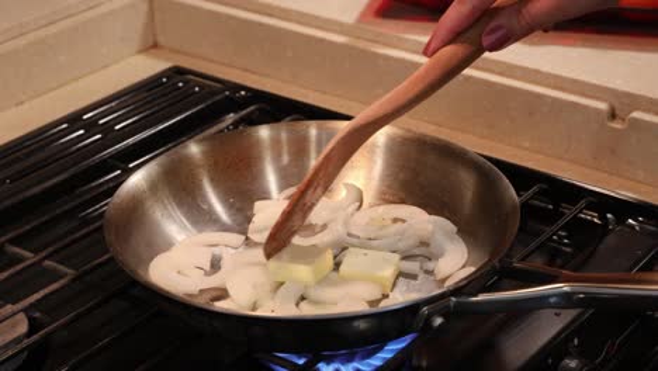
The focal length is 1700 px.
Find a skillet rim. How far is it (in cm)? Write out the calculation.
Position in the image: (322, 316)
Opposite edges: (103, 226), (516, 226)
Span in the image = 516 - 103 = 413 px
Actual span ≈ 24.3 cm
Distance = focal length × actual span / span in the image = 1700 × 24.3 / 413 = 100.0 cm
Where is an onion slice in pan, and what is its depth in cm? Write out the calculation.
Position in the image: (342, 290)
Opposite edges: (304, 291), (381, 290)
Span in the image = √((381 - 304)² + (291 - 290)²) = 77 px
Actual span ≈ 4.7 cm
Distance = focal length × actual span / span in the image = 1700 × 4.7 / 77 = 103.8 cm
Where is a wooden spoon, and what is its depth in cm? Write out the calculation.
Position in the image: (371, 125)
Opposite edges: (265, 243), (492, 10)
Span in the image = √((492 - 265)² + (243 - 10)²) = 325 px
Actual span ≈ 20.3 cm
Distance = focal length × actual span / span in the image = 1700 × 20.3 / 325 = 106.2 cm
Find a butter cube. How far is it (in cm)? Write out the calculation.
Position in the image: (301, 264)
Opposite edges: (267, 267), (332, 260)
Span in the image = √((332 - 267)² + (267 - 260)²) = 65 px
Actual span ≈ 4.0 cm
Distance = focal length × actual span / span in the image = 1700 × 4.0 / 65 = 104.6 cm
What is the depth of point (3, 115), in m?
1.323
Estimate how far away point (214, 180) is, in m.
1.177
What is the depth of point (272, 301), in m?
1.036
